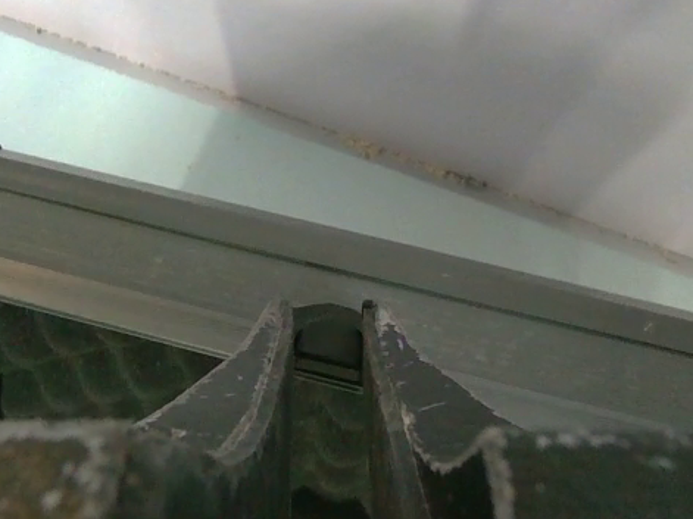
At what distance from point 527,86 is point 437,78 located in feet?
0.18

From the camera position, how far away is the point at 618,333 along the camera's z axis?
6.58 inches

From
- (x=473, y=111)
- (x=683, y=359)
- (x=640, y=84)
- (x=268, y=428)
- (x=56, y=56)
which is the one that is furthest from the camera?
(x=56, y=56)

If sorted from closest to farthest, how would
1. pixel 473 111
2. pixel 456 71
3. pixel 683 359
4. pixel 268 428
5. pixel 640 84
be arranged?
pixel 268 428
pixel 683 359
pixel 640 84
pixel 456 71
pixel 473 111

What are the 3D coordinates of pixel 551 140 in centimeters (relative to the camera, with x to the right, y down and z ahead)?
(12.9, -7.6, 40.1)

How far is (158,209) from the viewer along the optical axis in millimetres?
176

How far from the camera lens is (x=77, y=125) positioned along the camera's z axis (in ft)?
1.57

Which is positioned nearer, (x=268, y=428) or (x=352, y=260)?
(x=268, y=428)

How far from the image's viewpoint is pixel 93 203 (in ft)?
0.57

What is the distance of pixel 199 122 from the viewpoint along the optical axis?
0.48 meters

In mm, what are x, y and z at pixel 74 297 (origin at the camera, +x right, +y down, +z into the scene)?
(-69, 10, 158)

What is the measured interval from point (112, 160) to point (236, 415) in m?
0.43

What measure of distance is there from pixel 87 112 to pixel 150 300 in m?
0.38

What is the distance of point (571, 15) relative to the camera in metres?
0.31

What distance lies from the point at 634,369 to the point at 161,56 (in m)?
0.43

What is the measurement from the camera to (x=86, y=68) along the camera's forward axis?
50.1cm

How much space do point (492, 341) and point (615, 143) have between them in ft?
0.88

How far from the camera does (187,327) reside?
0.16 metres

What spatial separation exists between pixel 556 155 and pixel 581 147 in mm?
19

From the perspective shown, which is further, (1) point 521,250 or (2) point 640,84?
(1) point 521,250

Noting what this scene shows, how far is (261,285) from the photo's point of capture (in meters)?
0.16

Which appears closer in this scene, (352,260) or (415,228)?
(352,260)

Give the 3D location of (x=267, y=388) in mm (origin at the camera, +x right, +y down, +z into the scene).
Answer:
(-12, 19, 92)
